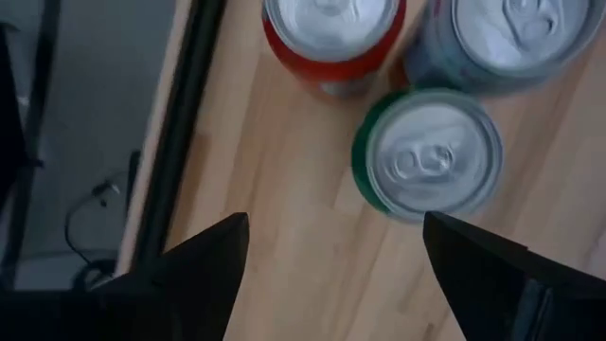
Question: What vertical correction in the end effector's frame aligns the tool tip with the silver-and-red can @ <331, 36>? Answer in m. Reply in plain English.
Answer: You'd move 0.065m up.

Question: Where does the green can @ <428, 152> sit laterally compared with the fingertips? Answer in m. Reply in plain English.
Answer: It's 0.039m to the right.

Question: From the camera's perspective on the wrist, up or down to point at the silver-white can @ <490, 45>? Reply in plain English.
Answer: In the picture, up.

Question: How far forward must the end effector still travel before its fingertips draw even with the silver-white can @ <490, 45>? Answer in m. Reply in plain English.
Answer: 0.030m ahead.

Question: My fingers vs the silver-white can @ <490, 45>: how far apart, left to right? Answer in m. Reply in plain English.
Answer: Just about 0.061m to the right.

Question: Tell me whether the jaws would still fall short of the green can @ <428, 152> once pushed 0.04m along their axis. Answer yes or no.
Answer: no

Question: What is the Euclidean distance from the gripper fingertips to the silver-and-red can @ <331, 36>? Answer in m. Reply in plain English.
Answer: About 0.074m.

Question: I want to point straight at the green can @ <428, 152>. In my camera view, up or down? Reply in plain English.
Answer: Up, as the camera sees it.

